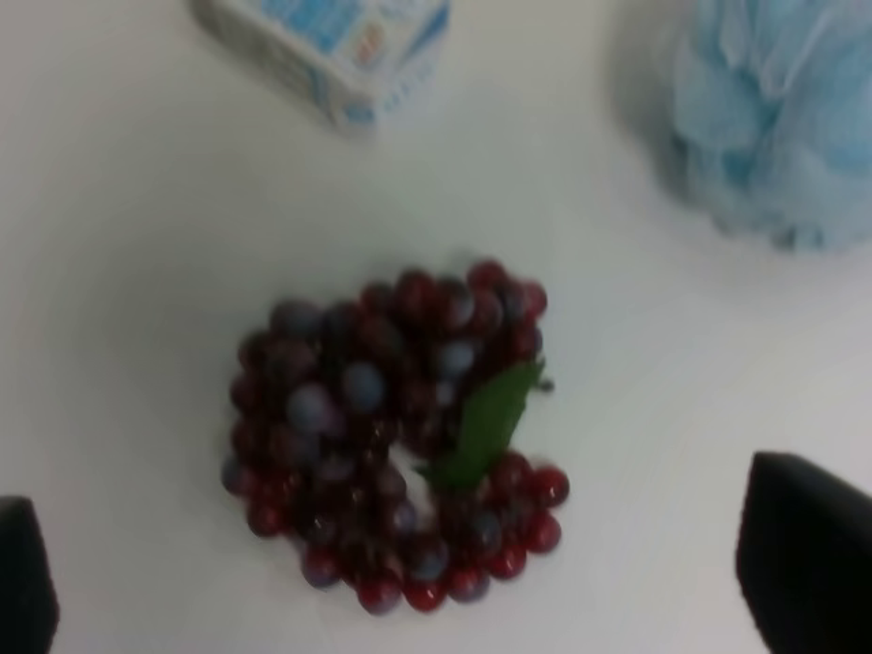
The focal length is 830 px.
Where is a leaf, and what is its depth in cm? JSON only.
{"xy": [495, 409], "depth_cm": 32.8}
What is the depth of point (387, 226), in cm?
39.0
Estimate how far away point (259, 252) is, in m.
0.39
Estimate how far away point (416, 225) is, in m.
0.39
